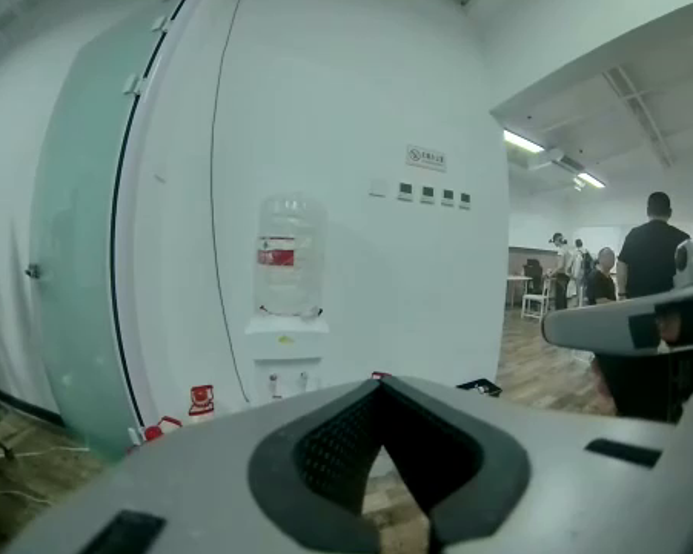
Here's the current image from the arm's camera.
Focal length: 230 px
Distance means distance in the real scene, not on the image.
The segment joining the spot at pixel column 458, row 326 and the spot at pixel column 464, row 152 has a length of 1.068 meters.
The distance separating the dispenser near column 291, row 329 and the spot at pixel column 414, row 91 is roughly 1.397 meters.
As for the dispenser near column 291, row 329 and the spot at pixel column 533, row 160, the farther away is the spot at pixel column 533, row 160.
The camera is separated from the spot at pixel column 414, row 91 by 1.061 meters.
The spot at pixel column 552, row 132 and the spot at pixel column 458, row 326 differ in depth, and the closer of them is the spot at pixel column 458, row 326.
